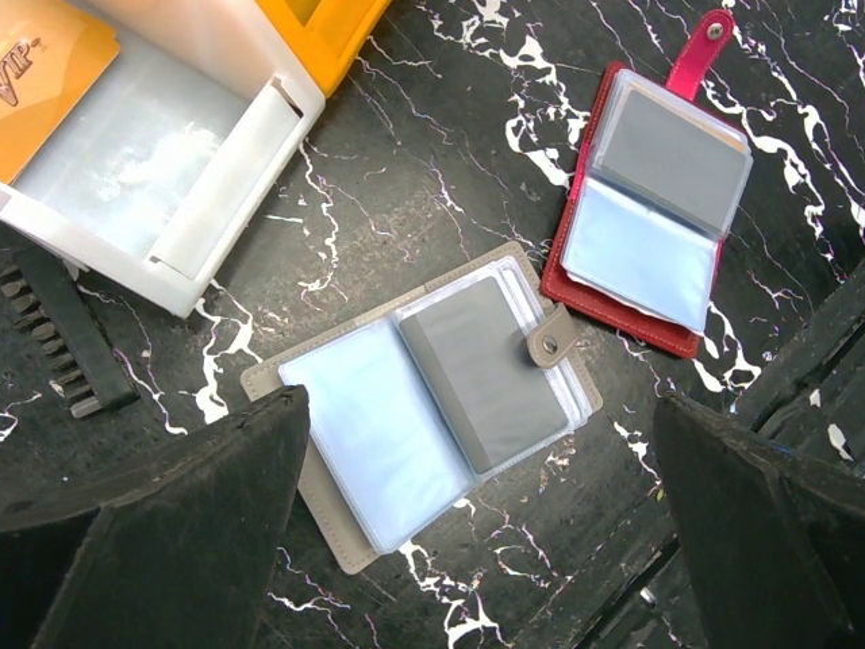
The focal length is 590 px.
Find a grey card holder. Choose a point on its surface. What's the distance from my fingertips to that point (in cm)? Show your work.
Where the fingertips would meet: pixel (478, 399), depth ≈ 14.9 cm
Grey card holder: pixel (357, 507), depth ≈ 25.2 cm
Forward = object depth − fingertip depth = 25.2 − 14.9 = 10.3 cm
Right of the fingertips ≈ -5.4 cm
Down from the fingertips ≈ 5.9 cm
Straight-line distance = √(forward² + right² + down²) = √(10.3² + (-5.4)² + 5.9²) = 13.0 cm
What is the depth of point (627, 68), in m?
0.36
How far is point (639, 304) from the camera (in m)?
0.32
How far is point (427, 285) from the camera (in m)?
0.30
